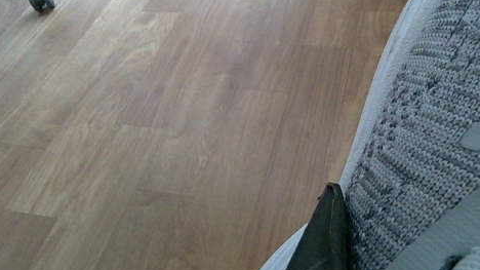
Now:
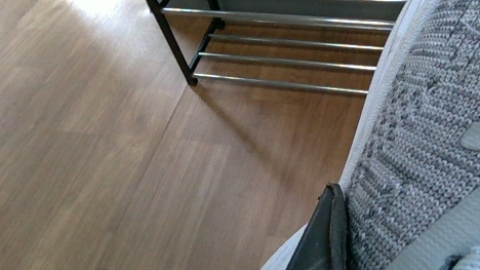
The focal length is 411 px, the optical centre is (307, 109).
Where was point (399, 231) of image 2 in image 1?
on the gripper
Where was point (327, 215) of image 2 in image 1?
on the gripper
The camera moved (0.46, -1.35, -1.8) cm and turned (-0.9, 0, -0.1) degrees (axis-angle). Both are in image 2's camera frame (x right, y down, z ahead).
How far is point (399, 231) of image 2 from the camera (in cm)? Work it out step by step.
In image 1: it moves with the camera, so can't triangulate
Depth ≈ 7.0 cm
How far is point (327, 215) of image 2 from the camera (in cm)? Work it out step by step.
In image 1: it moves with the camera, so can't triangulate
Depth ≈ 8.1 cm
